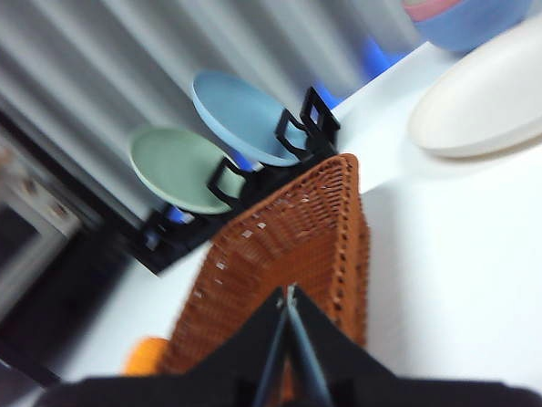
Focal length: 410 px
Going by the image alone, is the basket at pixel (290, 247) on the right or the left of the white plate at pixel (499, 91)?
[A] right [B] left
[B]

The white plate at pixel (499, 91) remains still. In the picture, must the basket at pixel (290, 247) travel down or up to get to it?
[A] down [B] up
[B]

